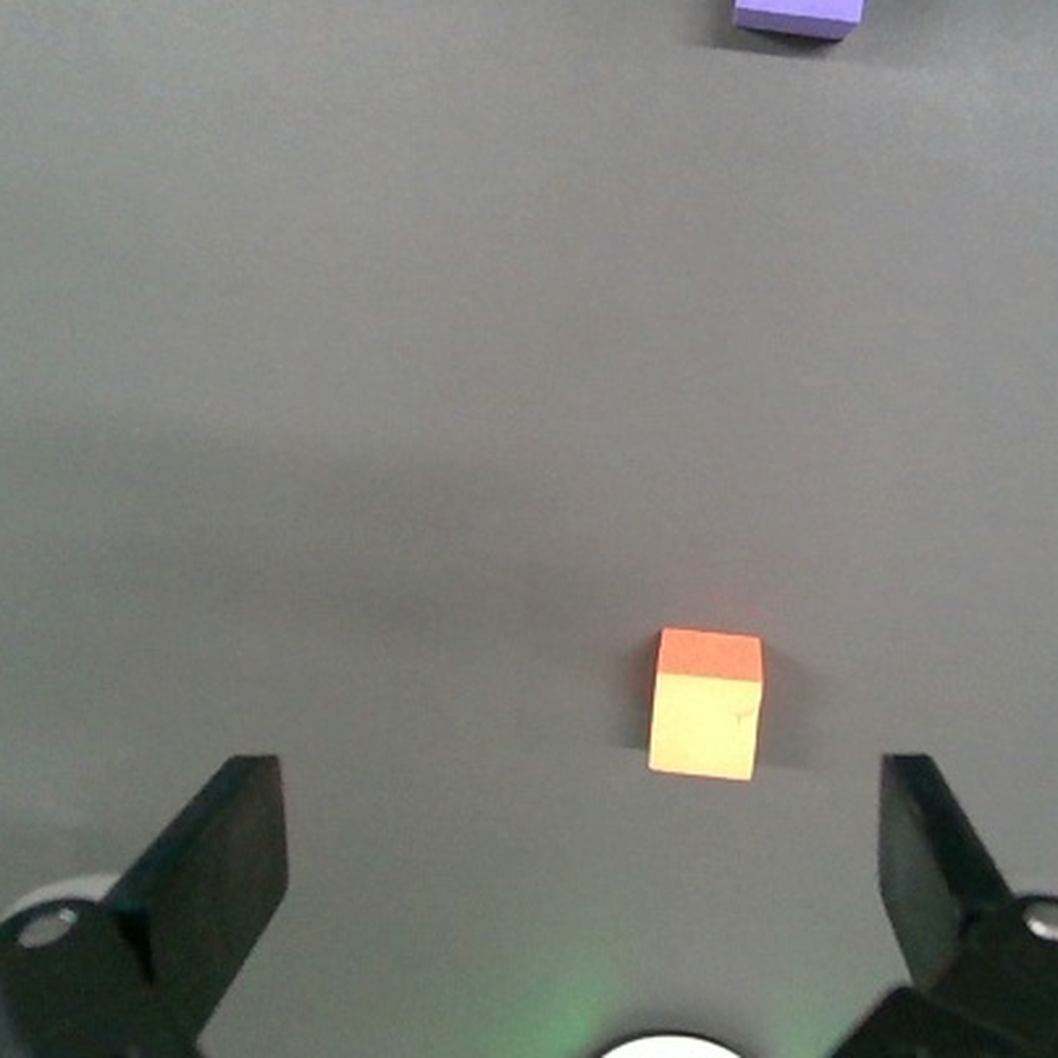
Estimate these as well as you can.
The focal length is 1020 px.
how wide would u say the orange block is
[centimeters]

6.3 cm

Is the tape small enough across to fit a 4.6 cm opening? Yes or no?

tape not visible

